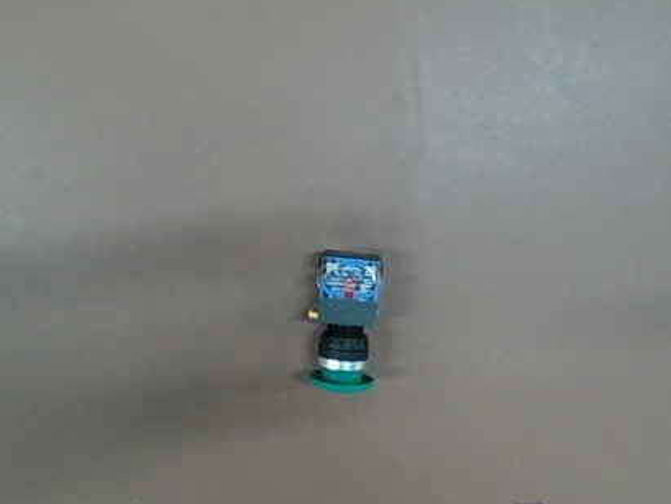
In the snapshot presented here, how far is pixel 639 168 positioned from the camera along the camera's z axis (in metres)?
0.360

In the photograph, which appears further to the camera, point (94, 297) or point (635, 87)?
point (94, 297)

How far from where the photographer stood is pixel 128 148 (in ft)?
1.217

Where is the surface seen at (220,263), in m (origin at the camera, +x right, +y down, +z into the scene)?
(-0.067, 0.007, 0.377)

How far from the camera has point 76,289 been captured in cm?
38.2

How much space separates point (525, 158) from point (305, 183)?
0.127 m

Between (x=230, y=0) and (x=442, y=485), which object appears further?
(x=442, y=485)

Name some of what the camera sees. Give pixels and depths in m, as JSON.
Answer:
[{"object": "button", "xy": [346, 320], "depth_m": 0.351}]

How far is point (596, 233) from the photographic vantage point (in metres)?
0.365

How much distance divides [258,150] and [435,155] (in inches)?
3.98

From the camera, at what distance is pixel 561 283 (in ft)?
1.213

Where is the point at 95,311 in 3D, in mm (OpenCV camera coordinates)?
(-142, 36, 383)

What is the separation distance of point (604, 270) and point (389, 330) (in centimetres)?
13.2

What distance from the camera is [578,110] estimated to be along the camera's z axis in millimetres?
357

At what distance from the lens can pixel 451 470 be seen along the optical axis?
1.268 ft

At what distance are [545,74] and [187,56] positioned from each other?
0.200m

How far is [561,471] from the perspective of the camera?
1.259 feet
